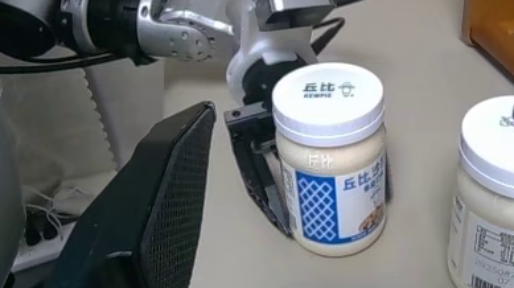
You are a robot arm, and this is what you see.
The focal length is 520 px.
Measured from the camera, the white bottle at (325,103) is 24.2cm away.
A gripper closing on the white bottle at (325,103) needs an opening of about 5.0cm.
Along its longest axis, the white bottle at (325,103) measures 9.8cm.
